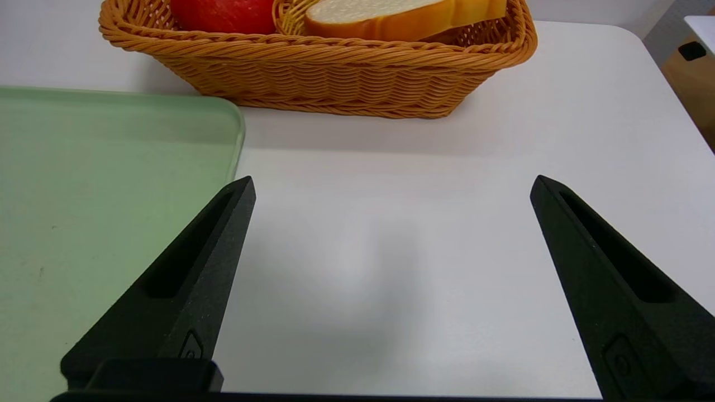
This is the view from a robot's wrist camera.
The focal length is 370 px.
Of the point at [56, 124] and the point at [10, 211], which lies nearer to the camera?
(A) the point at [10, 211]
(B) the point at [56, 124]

(A) the point at [10, 211]

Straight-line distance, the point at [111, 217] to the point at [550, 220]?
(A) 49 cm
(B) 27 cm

(B) 27 cm

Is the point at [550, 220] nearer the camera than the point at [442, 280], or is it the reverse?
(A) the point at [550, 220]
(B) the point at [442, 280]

(A) the point at [550, 220]

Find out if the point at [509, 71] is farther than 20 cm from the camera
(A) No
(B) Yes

(B) Yes

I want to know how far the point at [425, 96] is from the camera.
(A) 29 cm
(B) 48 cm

(A) 29 cm

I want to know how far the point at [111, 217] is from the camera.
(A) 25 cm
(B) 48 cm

(A) 25 cm

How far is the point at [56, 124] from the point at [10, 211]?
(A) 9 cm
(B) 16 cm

(A) 9 cm

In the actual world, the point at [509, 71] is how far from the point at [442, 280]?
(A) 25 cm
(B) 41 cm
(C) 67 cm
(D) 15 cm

(A) 25 cm

